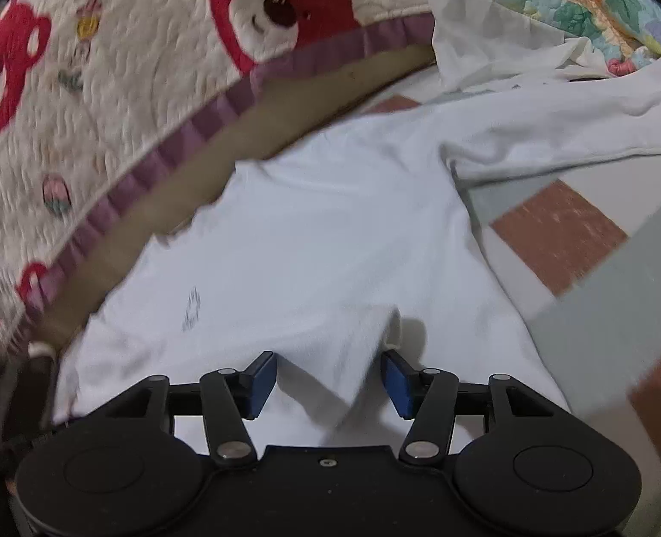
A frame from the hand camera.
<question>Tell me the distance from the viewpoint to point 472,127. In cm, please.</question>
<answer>around 24.4 centimeters</answer>
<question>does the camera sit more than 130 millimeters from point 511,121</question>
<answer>yes</answer>
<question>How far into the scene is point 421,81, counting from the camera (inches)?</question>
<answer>around 14.1 inches</answer>
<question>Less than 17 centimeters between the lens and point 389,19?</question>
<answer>no</answer>
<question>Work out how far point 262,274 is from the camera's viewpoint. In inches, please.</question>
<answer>around 10.4 inches</answer>
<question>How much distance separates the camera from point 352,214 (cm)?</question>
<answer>around 25.4 centimeters</answer>
